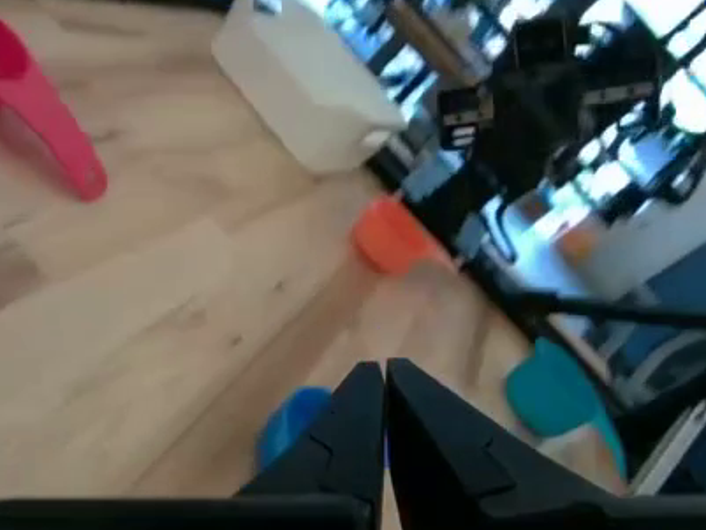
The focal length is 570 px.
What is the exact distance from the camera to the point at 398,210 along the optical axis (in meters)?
0.567

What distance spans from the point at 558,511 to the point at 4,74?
39.1cm

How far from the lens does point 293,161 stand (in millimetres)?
599

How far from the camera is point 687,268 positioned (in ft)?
11.003

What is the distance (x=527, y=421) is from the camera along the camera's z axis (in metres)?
0.571

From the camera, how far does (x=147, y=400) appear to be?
0.920ft

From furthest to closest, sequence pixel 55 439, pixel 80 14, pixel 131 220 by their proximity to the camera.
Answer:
pixel 80 14 → pixel 131 220 → pixel 55 439

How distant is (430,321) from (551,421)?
154 millimetres

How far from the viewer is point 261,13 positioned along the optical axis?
2.050ft

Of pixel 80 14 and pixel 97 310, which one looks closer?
pixel 97 310

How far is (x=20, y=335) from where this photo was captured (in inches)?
10.08

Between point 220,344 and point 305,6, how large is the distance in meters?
0.454

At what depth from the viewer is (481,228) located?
0.753 meters

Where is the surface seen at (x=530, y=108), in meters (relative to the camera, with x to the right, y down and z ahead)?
(0.147, -0.130, 0.484)

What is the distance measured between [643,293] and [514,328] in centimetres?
315.6

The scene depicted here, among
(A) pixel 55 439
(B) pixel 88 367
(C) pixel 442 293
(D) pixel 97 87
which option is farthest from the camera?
(C) pixel 442 293

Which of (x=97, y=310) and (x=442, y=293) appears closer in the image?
(x=97, y=310)

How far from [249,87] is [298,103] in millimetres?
59

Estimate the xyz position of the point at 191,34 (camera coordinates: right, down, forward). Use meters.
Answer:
(-0.183, -0.259, 0.642)

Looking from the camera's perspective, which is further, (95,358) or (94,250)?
(94,250)

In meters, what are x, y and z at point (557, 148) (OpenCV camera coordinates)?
(0.183, -0.104, 0.525)

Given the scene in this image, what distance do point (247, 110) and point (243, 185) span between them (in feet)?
0.491

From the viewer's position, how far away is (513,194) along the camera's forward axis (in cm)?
66.5
